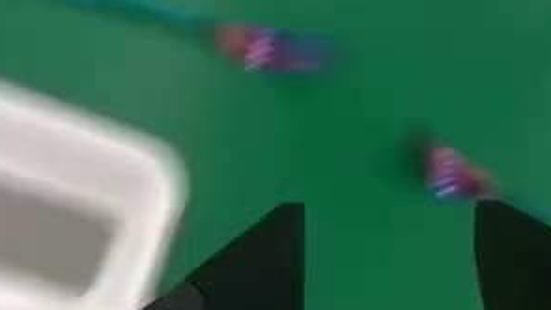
So how far away from us is point column 439, row 118 in this picture? Give it in mm. Leave out the unit.
350
Distance between point column 329, row 28 and point column 154, row 56 please
Give it in mm. Leave out the unit.
103
From where the camera stands, is point column 154, row 56 or point column 449, row 27 closer?
point column 154, row 56
Say the depth of point column 421, row 264. Give it in mm. Leave out the unit.
311
